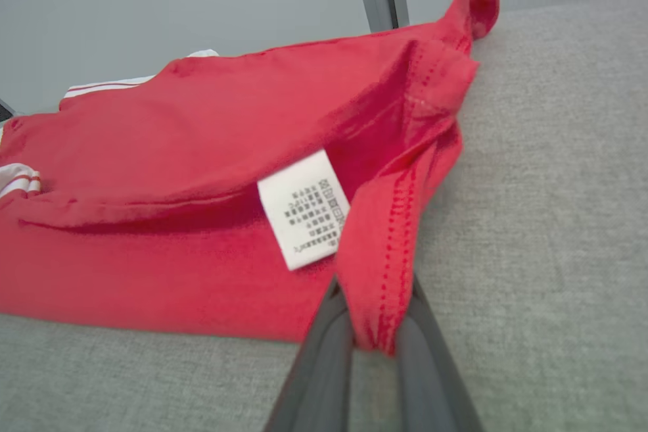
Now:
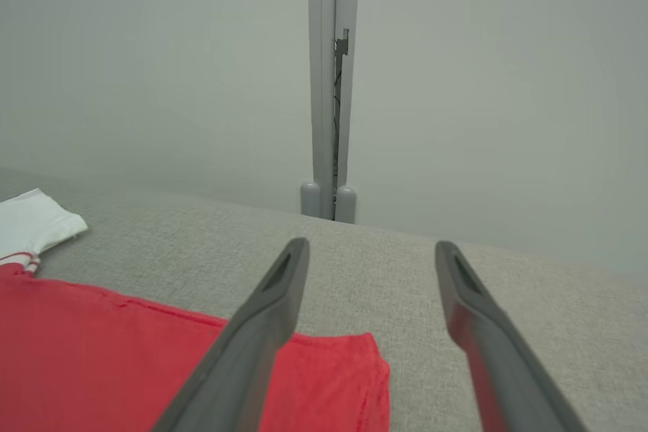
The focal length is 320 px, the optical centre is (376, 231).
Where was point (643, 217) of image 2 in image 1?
out of view
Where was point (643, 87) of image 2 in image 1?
out of view
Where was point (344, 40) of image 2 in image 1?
out of view
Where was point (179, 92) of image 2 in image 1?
out of view
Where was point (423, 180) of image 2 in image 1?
out of view
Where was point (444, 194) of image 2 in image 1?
out of view
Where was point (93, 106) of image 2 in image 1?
[130, 30]
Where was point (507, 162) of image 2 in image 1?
out of view
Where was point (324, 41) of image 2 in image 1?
out of view
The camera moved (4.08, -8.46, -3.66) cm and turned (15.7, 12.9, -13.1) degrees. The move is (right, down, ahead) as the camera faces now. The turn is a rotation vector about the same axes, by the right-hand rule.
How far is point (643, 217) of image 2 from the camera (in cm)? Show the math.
Same point in image 1: out of view, so can't triangulate
Depth ≈ 53.8 cm
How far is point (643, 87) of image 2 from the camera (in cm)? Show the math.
Same point in image 1: out of view, so can't triangulate
Depth ≈ 42.6 cm
